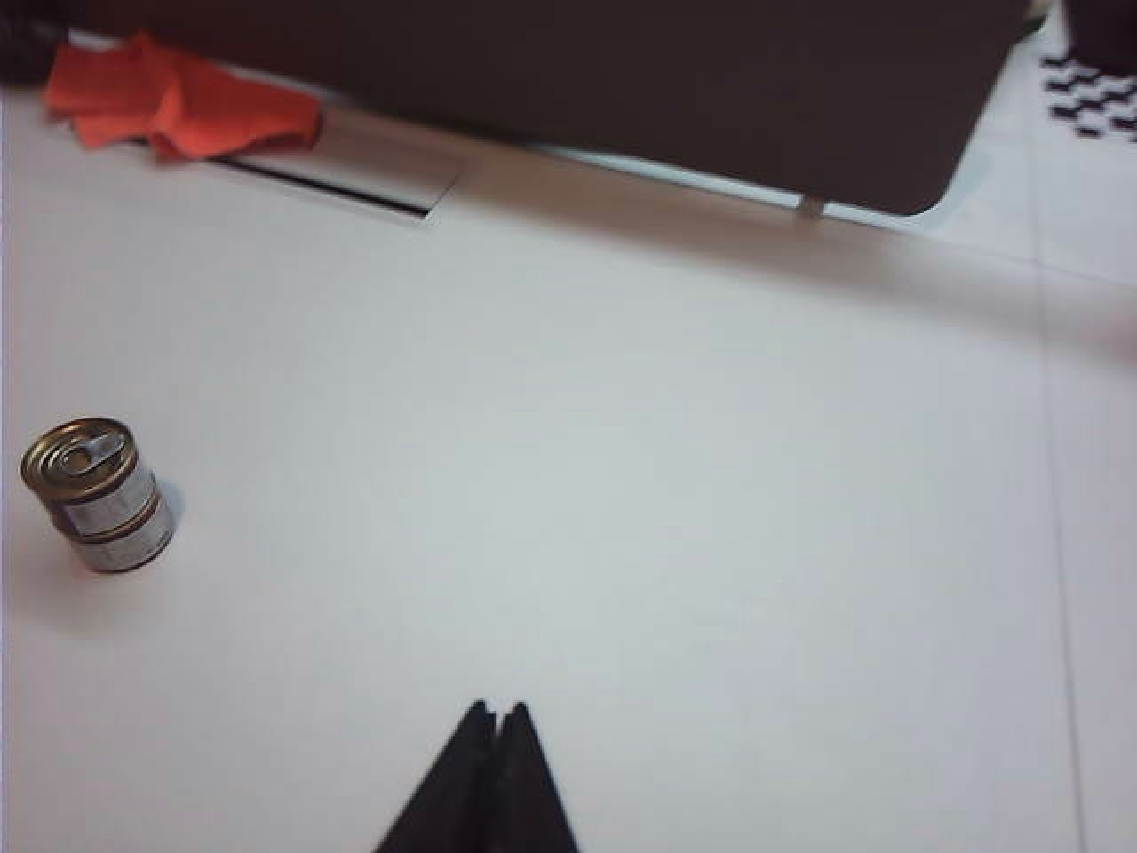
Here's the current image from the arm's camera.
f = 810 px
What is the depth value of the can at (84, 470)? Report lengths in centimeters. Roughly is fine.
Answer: 42 cm.
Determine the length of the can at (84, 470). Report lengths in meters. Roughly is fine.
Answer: 0.09 m.
